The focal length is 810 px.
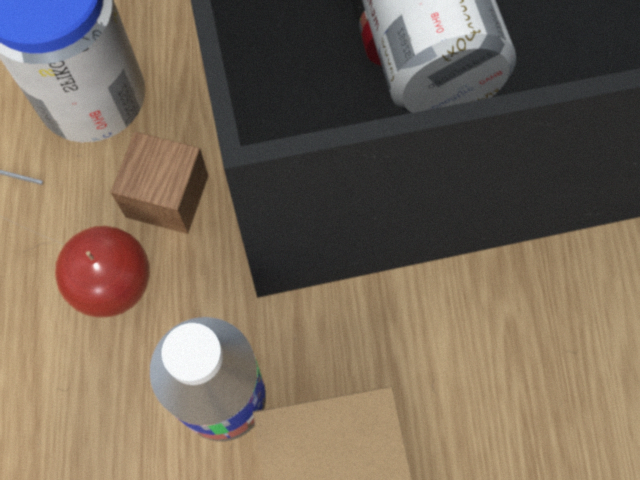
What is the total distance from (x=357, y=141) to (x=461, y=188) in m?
0.109

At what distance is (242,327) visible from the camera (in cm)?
57.5

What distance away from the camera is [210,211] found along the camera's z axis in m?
0.605

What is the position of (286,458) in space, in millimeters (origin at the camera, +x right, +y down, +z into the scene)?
(-20, 133, 492)

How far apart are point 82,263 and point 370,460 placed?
8.84 inches

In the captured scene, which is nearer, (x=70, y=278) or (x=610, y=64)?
(x=70, y=278)

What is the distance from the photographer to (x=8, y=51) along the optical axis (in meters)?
0.515

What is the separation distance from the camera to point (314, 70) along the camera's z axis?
2.111ft

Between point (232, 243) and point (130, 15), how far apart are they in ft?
0.719

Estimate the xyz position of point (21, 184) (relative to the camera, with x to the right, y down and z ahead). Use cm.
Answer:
(-22.6, -4.2, 61.2)

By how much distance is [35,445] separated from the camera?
547 millimetres

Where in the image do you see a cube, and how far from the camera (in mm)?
(160, 182), 559 mm

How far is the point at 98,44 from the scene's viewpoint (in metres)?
0.526

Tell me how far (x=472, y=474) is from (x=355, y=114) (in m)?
0.280

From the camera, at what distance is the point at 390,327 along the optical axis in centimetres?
57.5

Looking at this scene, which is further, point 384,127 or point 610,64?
point 610,64

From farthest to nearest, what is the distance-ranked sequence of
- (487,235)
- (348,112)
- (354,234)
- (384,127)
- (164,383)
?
(348,112) > (487,235) > (354,234) > (164,383) > (384,127)

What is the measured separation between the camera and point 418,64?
48.1cm
